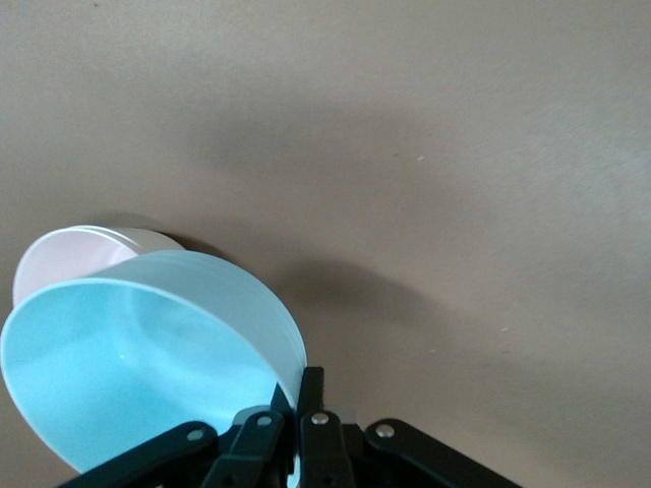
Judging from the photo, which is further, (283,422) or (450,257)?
(450,257)

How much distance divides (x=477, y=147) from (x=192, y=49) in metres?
0.17

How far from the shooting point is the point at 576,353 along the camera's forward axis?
0.20m

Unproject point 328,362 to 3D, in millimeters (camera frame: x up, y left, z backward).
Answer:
(-72, 0, -244)

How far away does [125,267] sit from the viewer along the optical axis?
133 millimetres

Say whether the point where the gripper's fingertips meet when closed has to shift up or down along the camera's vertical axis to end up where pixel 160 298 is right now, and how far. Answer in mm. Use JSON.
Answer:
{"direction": "up", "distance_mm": 37}

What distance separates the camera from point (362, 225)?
0.717ft

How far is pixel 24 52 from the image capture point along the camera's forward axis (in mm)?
252

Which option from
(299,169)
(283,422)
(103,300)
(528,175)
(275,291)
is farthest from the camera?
(275,291)

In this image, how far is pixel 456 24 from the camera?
0.18m

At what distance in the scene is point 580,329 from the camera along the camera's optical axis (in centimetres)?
20.1

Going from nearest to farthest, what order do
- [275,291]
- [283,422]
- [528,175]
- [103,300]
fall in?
[283,422] → [103,300] → [528,175] → [275,291]

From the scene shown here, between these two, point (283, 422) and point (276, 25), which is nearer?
point (283, 422)

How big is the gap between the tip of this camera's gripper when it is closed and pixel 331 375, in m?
0.09

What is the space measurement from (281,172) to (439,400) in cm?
16.1

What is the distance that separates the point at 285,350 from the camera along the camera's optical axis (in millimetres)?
141

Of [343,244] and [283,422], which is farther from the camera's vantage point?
[343,244]

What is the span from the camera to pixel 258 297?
147 millimetres

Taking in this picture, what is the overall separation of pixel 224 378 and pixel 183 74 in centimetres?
17.1

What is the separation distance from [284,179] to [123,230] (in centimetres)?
10.0

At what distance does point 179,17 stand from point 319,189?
12.5cm

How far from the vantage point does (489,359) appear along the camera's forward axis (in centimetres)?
21.7

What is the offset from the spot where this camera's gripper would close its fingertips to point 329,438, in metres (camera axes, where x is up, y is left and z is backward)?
(0.007, -0.011, 0.058)

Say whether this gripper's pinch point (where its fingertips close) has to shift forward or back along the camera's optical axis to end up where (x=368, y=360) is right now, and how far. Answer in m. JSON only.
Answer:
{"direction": "forward", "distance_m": 0.072}

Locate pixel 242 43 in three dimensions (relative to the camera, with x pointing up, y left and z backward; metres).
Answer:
(0.110, 0.047, -0.213)

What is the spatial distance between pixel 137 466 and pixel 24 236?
269 mm

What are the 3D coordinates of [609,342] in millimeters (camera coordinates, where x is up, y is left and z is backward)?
(-49, -143, -198)
